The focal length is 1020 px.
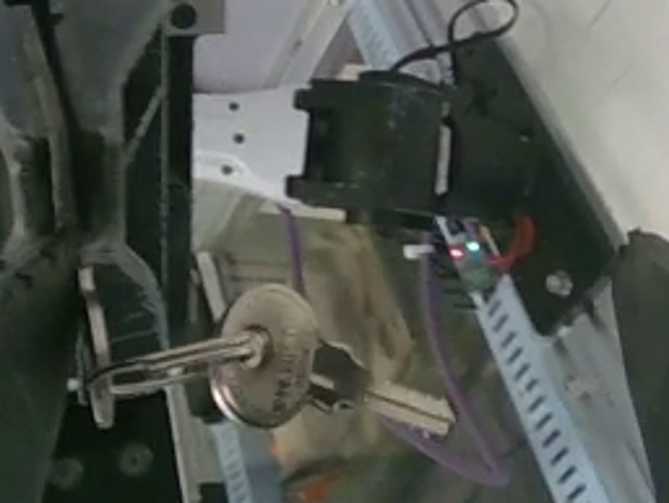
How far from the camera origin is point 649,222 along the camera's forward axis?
1.719 feet

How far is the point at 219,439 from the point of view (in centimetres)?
95.0

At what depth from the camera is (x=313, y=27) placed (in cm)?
85.9

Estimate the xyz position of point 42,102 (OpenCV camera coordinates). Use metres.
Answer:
(-0.043, -0.022, 0.147)

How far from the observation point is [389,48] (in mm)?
751

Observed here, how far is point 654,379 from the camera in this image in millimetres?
133

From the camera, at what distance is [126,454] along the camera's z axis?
27.6 cm

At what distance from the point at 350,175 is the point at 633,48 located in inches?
6.72

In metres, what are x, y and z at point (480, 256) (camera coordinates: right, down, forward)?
(0.092, 0.002, 0.642)

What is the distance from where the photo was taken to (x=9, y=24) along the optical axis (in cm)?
17.7

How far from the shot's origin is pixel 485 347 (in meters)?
0.662

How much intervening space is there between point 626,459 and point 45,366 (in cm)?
45.0

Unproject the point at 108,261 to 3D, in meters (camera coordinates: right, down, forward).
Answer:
(-0.032, 0.001, 0.146)

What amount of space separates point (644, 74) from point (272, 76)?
1.495 ft

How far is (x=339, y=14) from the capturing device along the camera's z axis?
82.0 centimetres

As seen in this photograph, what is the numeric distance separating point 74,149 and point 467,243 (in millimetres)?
533
